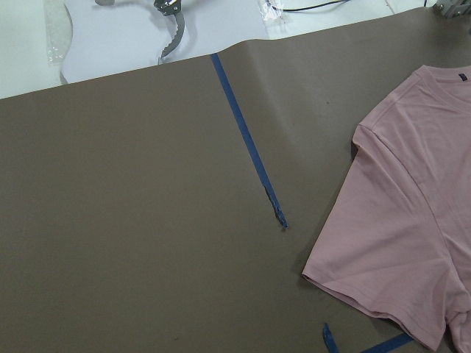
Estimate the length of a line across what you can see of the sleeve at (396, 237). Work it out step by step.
Real size ~ 14.0 cm
Endpoints: (330, 212), (446, 256)
Size in pixels = sqrt((446 - 330)**2 + (256 - 212)**2) = 124 px
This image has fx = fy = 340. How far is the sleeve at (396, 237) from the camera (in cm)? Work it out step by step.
Depth = focal length * real size / size in pixels = 340 * 14.0 / 124 = 38.4 cm
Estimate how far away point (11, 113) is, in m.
0.40
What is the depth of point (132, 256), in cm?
35.9
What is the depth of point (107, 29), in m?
0.58
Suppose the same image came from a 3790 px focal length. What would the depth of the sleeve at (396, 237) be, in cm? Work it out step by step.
Depth = focal length * real size / size in pixels = 3790 * 14.0 / 124 = 427.9 cm
